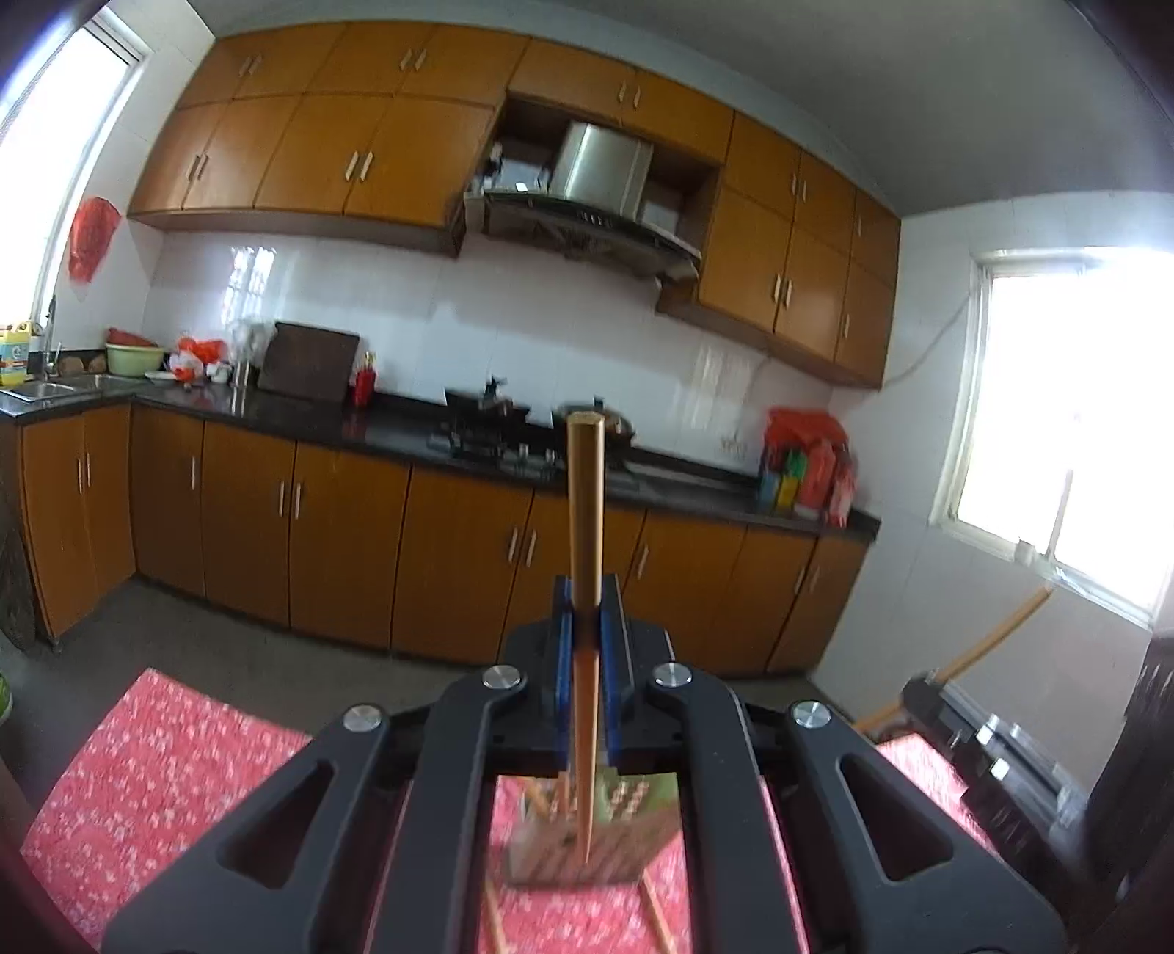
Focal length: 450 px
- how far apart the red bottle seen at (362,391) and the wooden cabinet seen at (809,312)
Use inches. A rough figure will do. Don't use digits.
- seventy-four inches
